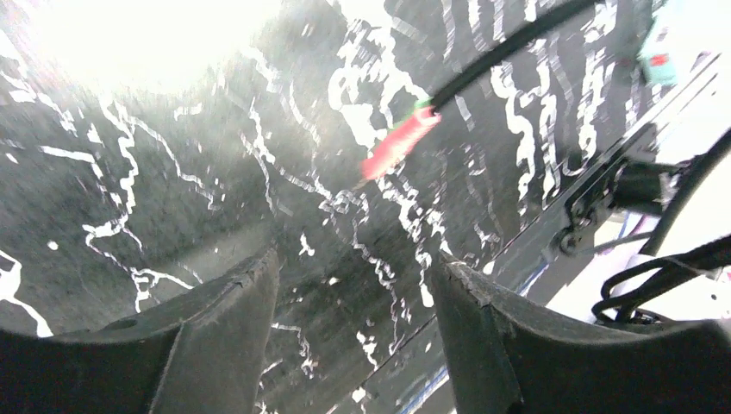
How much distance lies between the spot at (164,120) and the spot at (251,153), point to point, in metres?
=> 0.045 metres or so.
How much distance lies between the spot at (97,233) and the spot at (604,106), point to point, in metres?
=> 0.469 metres or so.
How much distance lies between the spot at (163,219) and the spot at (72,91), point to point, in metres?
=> 0.066 metres or so.
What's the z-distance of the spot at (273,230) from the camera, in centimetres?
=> 22.1 centimetres or so.
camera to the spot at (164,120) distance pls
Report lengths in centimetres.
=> The spot at (164,120) sits about 17.6 centimetres away.
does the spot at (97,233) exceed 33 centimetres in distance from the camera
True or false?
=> false
